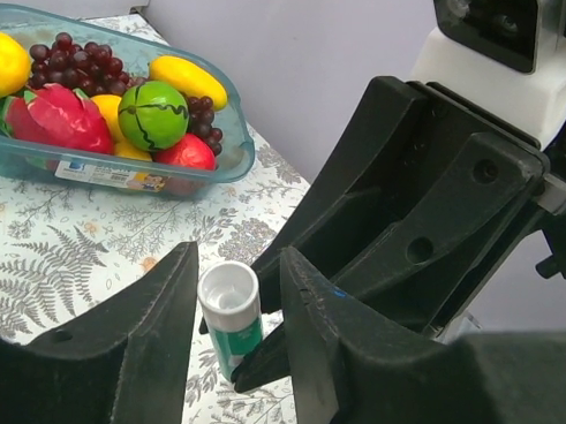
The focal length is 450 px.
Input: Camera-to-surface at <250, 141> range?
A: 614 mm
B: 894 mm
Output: A
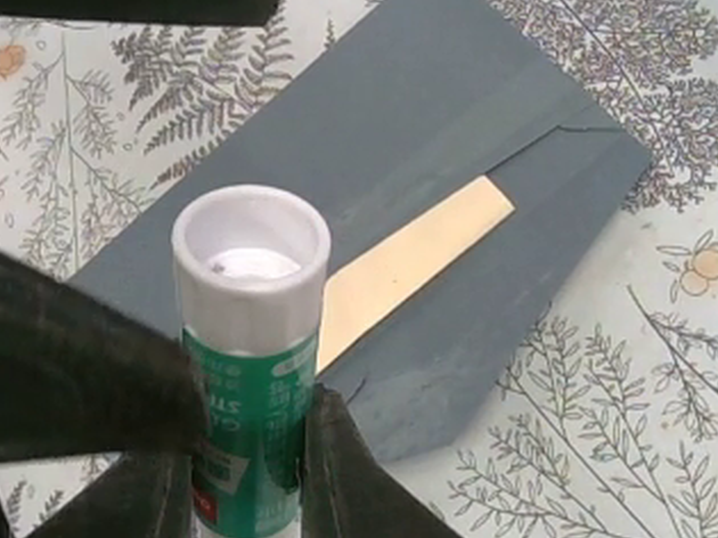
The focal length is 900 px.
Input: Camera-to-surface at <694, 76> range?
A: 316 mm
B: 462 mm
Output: A
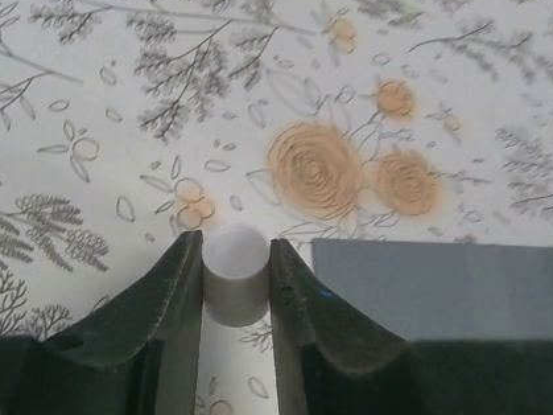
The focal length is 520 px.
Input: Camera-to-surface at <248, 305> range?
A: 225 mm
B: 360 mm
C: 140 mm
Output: C
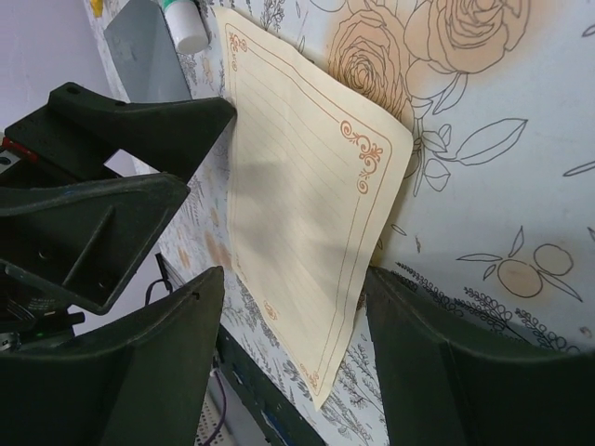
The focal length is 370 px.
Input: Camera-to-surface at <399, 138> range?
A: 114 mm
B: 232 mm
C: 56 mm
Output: A
